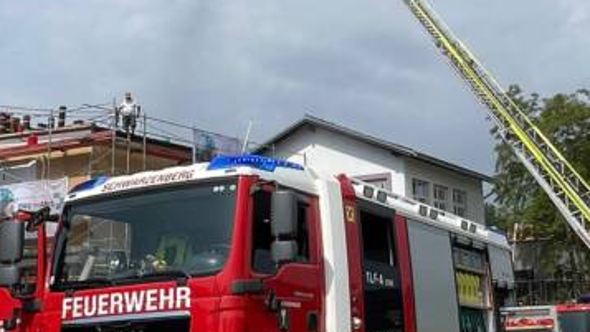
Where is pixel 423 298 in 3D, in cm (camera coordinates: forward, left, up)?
(1160, -152, -154)

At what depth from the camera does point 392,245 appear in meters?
11.1

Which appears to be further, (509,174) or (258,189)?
(509,174)

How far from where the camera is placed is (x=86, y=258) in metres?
9.39

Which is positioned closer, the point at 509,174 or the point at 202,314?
the point at 202,314

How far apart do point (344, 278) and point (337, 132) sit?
30.1 metres

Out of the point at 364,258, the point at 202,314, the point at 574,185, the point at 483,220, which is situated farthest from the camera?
the point at 483,220

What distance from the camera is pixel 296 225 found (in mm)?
8765

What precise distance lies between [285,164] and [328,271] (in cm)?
113

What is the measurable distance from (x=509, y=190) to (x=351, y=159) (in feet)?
42.9

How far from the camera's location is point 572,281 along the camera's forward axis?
4856cm

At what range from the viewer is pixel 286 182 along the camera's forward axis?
9.36m

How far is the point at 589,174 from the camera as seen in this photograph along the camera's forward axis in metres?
48.3

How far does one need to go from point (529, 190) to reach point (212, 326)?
140 feet

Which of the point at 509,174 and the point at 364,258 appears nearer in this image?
the point at 364,258

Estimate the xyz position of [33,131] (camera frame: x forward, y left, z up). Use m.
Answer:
(34.74, 8.88, 1.24)

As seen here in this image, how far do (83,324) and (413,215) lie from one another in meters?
4.34

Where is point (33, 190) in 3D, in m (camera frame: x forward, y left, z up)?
(31.47, 7.99, -0.71)

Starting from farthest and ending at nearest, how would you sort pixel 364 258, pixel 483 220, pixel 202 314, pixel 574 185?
pixel 483 220
pixel 574 185
pixel 364 258
pixel 202 314

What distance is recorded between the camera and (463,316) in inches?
505

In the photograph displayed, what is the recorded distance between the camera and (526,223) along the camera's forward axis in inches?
1897

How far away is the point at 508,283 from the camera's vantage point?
580 inches

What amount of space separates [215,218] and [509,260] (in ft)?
24.4
